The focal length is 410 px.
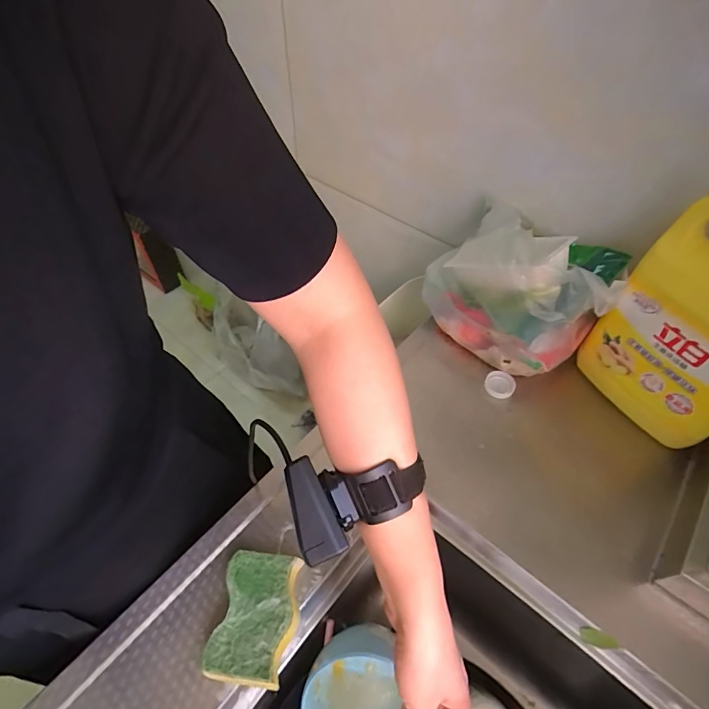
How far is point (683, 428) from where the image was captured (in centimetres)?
47.5

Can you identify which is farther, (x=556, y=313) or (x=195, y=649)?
(x=556, y=313)

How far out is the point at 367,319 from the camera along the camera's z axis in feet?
0.895

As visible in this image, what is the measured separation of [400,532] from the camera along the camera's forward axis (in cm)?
27.2

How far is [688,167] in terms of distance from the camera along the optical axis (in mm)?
696

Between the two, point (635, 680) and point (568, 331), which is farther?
point (568, 331)

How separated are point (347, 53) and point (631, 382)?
2.200 feet

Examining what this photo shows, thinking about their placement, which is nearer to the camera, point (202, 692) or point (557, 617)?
point (202, 692)

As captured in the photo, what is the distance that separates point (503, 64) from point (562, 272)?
0.792 feet

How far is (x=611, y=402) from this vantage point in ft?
1.841

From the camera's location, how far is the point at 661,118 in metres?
0.624

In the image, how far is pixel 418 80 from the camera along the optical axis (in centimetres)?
63.0

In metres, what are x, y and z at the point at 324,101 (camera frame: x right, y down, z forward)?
(-0.056, -0.477, 0.774)

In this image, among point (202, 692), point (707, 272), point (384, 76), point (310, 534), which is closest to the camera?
point (310, 534)

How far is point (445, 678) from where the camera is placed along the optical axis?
0.273m

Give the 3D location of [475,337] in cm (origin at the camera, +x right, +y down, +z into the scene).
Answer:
(17.2, -2.4, 58.4)

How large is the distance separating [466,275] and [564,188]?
0.369m

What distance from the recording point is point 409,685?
0.270m

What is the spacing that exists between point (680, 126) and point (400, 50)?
0.456 m

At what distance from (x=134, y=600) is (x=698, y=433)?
62.7cm

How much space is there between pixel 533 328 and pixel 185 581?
48.1 cm

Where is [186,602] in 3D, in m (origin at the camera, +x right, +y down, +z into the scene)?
(-0.168, 0.247, 0.410)

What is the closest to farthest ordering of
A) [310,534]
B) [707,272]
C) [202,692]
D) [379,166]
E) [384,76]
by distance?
[310,534] < [202,692] < [707,272] < [384,76] < [379,166]
